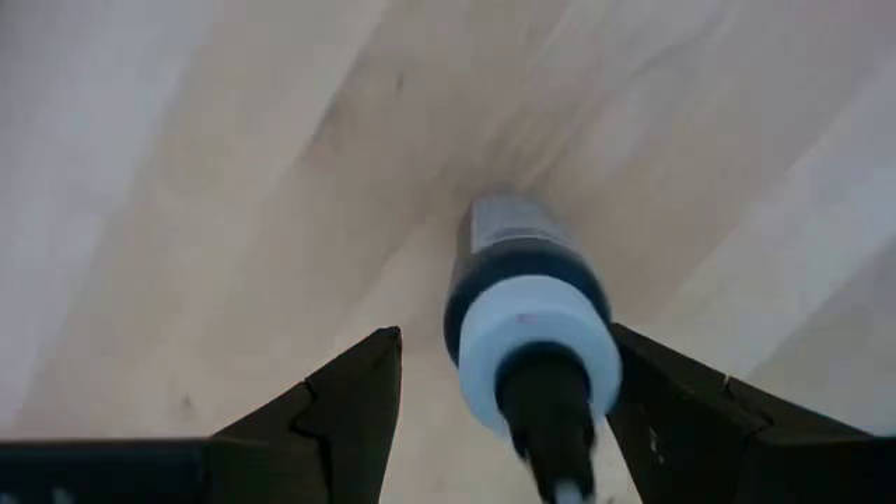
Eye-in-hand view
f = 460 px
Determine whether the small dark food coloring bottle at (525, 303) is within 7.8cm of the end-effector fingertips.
Yes

